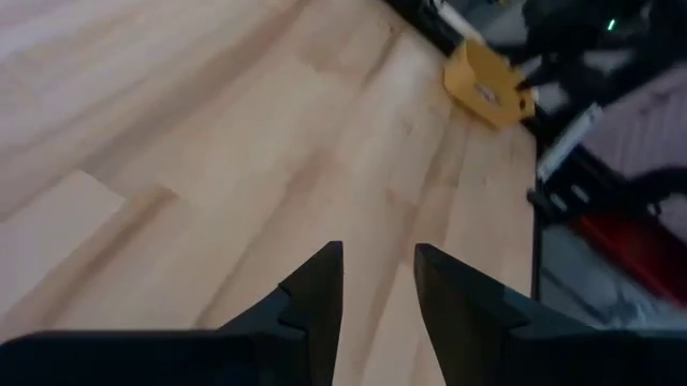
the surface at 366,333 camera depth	12.3 inches.
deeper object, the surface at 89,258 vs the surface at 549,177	The surface at 549,177.
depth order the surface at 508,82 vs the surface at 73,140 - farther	The surface at 508,82.
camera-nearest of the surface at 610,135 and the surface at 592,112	The surface at 592,112.
